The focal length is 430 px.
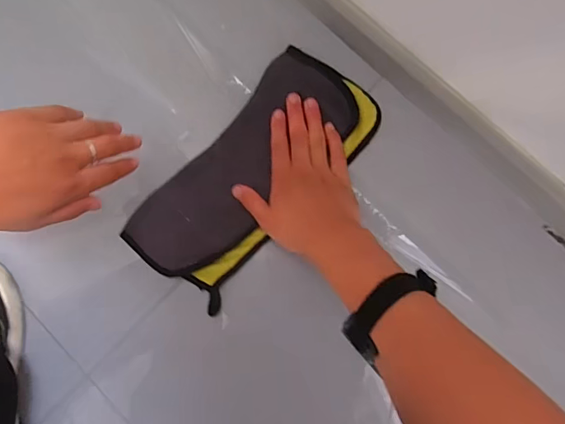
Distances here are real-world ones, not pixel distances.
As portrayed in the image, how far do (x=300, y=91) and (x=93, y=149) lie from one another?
256 mm

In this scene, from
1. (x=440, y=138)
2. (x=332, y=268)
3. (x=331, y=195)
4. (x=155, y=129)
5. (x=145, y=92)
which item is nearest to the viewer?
(x=332, y=268)

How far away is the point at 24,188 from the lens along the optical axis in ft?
0.983

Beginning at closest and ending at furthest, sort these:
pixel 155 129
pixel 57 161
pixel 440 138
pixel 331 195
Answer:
pixel 57 161
pixel 331 195
pixel 440 138
pixel 155 129

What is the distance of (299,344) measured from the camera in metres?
0.585

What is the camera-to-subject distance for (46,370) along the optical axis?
0.523 meters

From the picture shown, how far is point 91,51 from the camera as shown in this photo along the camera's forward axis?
4.381 ft

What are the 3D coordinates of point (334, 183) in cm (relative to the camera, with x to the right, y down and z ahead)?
(5.3, -3.2, 47.3)

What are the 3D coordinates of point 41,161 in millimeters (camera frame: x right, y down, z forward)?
(-189, -39, 307)

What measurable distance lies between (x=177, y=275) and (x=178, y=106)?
133.4 cm

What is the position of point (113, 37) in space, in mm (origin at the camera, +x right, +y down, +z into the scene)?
(-599, -619, 1391)

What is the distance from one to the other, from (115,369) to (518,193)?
520 mm

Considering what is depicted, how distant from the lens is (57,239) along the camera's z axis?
20.45 inches

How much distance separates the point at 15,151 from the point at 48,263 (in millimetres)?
276

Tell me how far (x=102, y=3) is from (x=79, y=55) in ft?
0.670

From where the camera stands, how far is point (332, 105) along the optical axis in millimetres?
500

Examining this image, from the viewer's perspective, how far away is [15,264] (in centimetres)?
51.1

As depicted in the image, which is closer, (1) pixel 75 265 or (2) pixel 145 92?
(1) pixel 75 265

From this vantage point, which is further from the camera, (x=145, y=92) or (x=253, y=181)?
(x=145, y=92)

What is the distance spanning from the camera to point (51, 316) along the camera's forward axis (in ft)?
1.717

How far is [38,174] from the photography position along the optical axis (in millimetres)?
307

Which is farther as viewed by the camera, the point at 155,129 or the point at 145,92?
the point at 155,129

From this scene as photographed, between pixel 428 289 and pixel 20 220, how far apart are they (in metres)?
0.327
